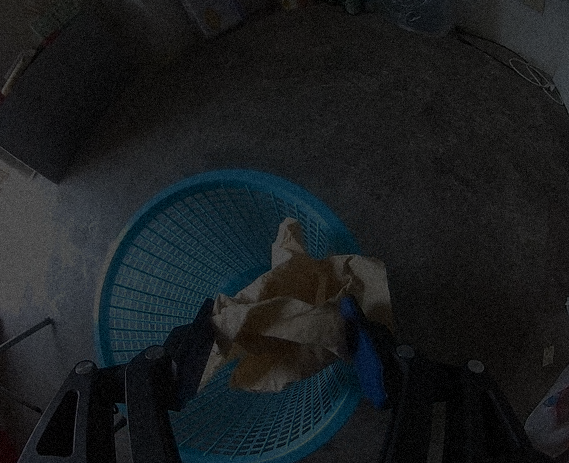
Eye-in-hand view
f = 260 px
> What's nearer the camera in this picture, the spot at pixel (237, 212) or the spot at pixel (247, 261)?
the spot at pixel (237, 212)
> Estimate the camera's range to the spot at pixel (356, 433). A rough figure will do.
approx. 11 inches
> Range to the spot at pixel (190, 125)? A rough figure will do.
approx. 22 inches
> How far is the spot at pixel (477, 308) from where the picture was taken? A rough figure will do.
approx. 12 inches
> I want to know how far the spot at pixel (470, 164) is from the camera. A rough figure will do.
approx. 15 inches
